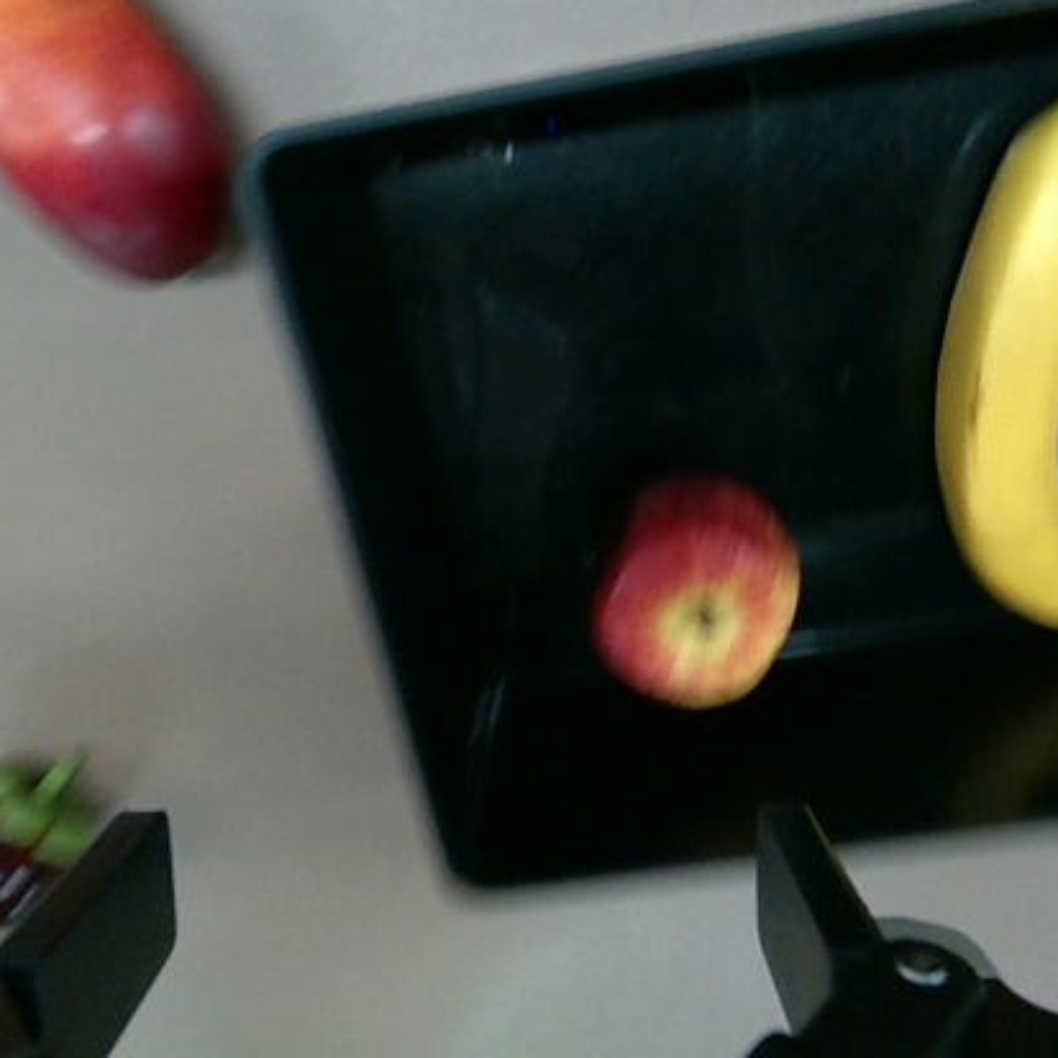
- Does moving the apple leftward, as the camera sees it, eat into the gap between it and the banana?
- no
- A box must be placed so both the banana and the apple are to its right in the image. Which one should it sit just beside, the banana or the apple?
- the apple
- If this image were projected onto a see-through screen, is the box at (x=349, y=341) on the left or right for viewers on the projector's side?
- left
